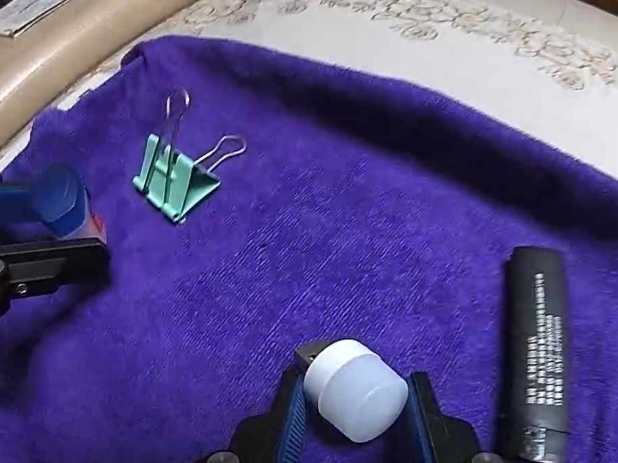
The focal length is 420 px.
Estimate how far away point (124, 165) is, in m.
0.194
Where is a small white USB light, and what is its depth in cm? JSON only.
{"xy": [357, 390], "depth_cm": 10.6}
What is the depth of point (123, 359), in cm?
13.9
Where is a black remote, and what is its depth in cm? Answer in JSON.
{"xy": [540, 352], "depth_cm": 12.4}
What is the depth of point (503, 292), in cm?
14.7
